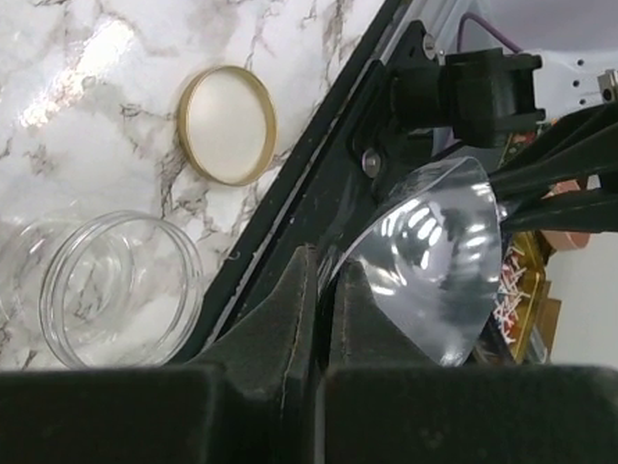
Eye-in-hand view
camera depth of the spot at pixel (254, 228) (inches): 17
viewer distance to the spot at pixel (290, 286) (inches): 5
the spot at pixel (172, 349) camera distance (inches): 15
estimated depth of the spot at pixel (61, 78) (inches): 12
